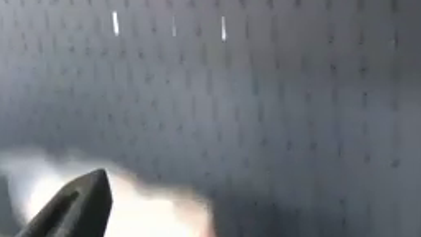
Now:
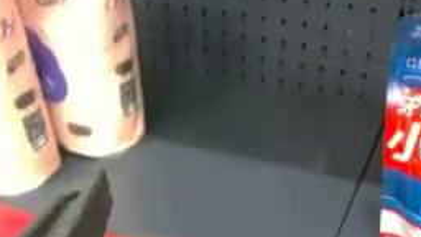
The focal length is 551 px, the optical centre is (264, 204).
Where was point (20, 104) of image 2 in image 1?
out of view
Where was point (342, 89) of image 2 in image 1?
out of view
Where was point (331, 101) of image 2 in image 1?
out of view
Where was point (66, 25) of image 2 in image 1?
out of view
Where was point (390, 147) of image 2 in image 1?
out of view
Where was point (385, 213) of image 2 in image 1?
out of view
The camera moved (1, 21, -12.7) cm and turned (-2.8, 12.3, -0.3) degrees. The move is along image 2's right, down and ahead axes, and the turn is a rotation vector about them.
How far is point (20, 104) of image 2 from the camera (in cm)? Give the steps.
In image 1: out of view, so can't triangulate
Depth ≈ 46.1 cm
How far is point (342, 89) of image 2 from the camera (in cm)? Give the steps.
In image 1: out of view, so can't triangulate
Depth ≈ 63.8 cm
